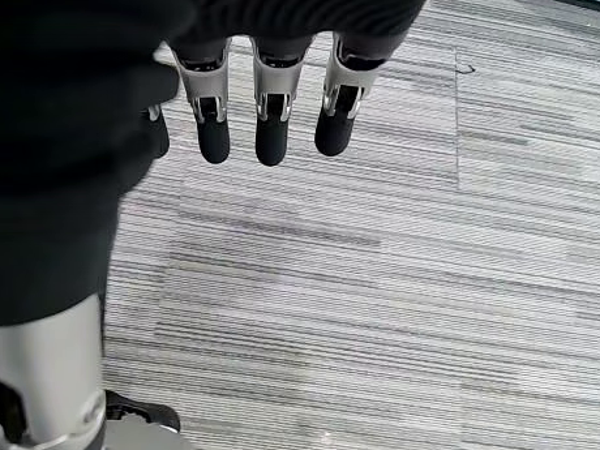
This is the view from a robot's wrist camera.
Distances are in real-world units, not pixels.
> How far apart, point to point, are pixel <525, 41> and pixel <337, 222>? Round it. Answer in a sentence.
It's about 54 centimetres.
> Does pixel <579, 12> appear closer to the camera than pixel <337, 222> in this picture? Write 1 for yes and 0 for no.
0
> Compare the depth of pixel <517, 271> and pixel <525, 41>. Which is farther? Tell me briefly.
Farther: pixel <525, 41>
